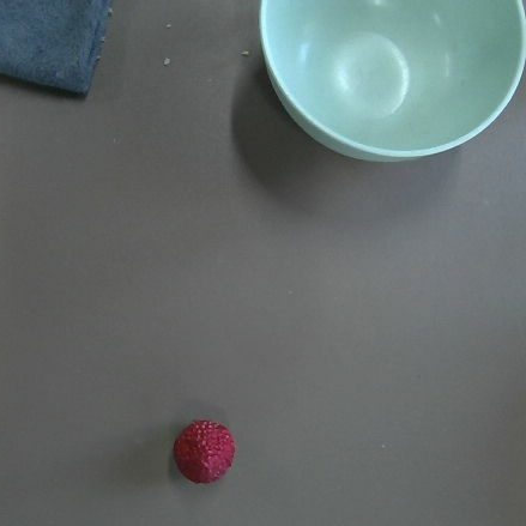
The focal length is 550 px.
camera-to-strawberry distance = 27.2 cm
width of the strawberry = 3.0 cm
